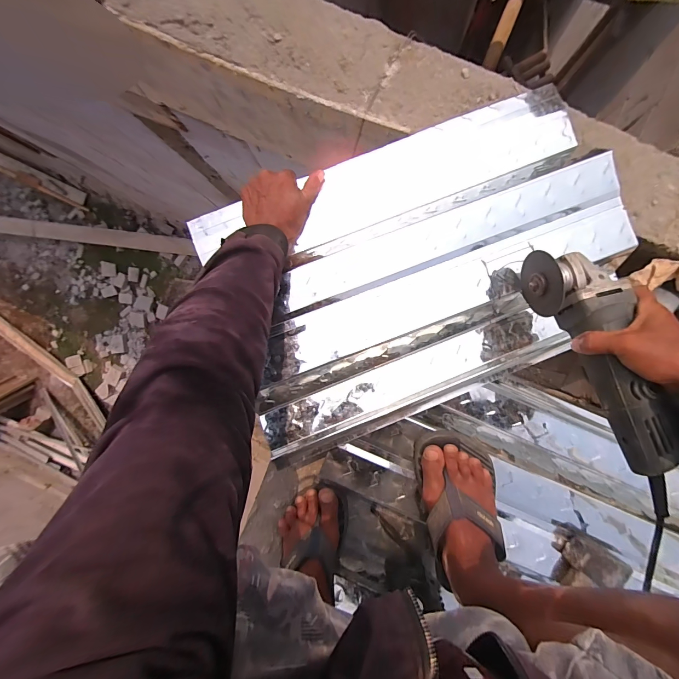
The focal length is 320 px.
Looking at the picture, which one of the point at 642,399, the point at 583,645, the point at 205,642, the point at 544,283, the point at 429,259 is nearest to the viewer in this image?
the point at 205,642

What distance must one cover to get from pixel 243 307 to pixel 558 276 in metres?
0.356

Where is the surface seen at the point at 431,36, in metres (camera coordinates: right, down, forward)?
(0.553, -1.811, 1.901)

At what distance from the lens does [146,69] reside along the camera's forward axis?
2.041ft

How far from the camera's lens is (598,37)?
158.9 cm

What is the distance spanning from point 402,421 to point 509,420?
183 millimetres

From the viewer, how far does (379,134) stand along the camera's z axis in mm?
519

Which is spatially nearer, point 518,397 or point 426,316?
point 426,316

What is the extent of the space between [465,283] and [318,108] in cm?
36.2

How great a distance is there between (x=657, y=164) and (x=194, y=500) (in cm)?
72.9

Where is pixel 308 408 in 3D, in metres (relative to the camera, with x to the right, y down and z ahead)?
(-0.046, 0.103, 0.474)

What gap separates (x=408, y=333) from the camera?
462mm

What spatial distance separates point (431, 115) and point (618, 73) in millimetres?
1618

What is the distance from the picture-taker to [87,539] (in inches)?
5.98

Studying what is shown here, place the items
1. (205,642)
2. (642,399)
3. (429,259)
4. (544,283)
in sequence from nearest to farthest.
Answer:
(205,642) < (642,399) < (544,283) < (429,259)

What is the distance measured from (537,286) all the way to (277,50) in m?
0.529

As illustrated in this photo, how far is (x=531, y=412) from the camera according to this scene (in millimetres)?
506

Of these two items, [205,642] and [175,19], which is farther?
[175,19]

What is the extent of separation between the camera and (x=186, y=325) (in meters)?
0.264

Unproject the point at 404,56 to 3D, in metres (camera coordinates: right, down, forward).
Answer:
(0.101, -0.436, 0.490)

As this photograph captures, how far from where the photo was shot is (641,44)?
1336mm

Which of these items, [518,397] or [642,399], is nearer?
[642,399]

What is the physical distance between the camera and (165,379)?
0.230m
